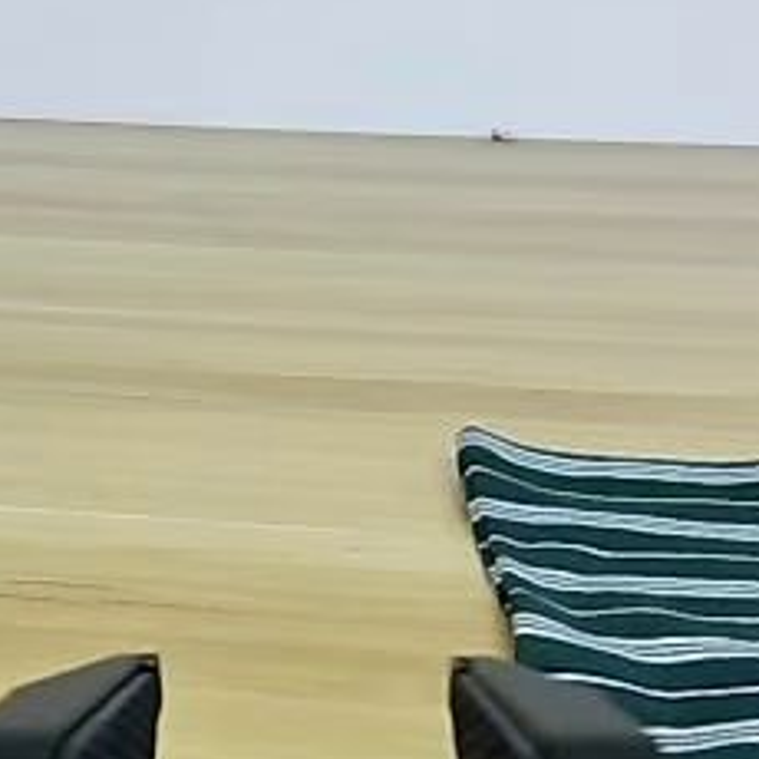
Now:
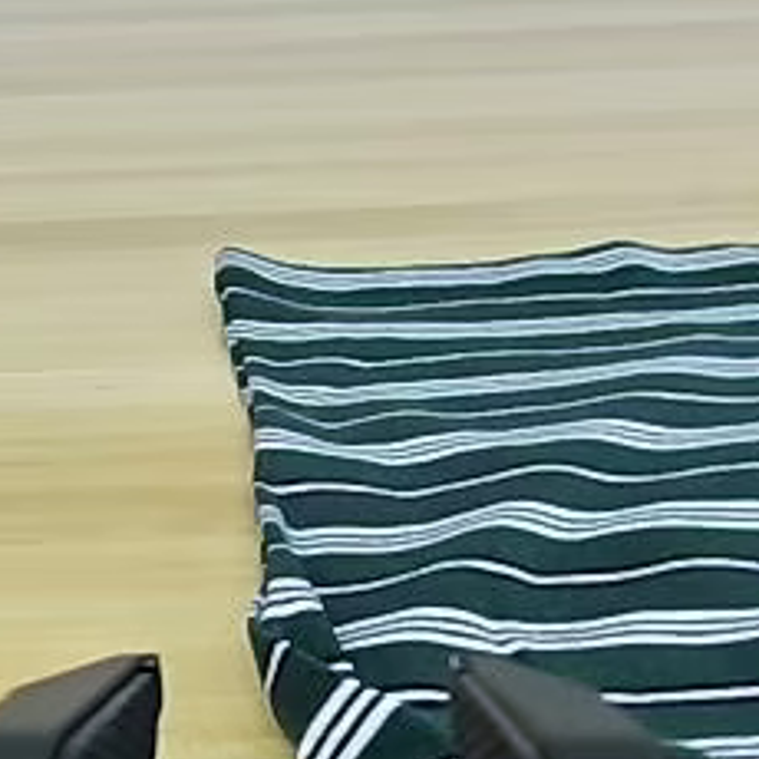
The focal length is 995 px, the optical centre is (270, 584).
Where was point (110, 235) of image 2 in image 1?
[346, 395]
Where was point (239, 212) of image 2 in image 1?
[464, 384]
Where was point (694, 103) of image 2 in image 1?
out of view
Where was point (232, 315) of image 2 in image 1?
[475, 492]
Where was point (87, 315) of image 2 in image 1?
[334, 473]
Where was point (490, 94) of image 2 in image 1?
[695, 285]
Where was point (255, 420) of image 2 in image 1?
[508, 603]
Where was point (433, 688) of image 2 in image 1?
out of view
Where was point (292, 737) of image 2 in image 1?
out of view
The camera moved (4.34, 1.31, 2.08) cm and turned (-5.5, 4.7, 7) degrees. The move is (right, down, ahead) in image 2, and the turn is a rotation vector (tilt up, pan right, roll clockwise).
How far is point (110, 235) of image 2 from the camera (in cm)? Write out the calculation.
Match in image 1: (346, 395)
Lens distortion: small
With the camera's turn undone = (346, 395) rotated by (5.5, -4.7, -7) degrees = (235, 291)
Parallax in x = 235 − 110 = 125 px
Pixels from centre = 235 − 270 = -35 px
Depth = (focal length × move right − pixels from centre × move ahead) ÷ parallax = (995 × 4.34 − (-35) × 2.08) ÷ 125 = (4318.3 − (-72.8)) ÷ 125 = 4391.1 ÷ 125 = 35.1 cm
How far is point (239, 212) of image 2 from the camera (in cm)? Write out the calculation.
Match in image 1: (464, 384)
Lens distortion: small
With the camera's turn undone = (464, 384) rotated by (5.5, -4.7, -7) degrees = (352, 268)
Parallax in x = 352 − 239 = 113 px
Pixels from centre = 352 − 270 = 82 px
Depth = (focal length × move right − pixels from centre × move ahead) ÷ parallax = (995 × 4.34 − 82 × 2.08) ÷ 113 = (4318.3 − 170.56) ÷ 113 = 4147.74 ÷ 113 = 36.7 cm
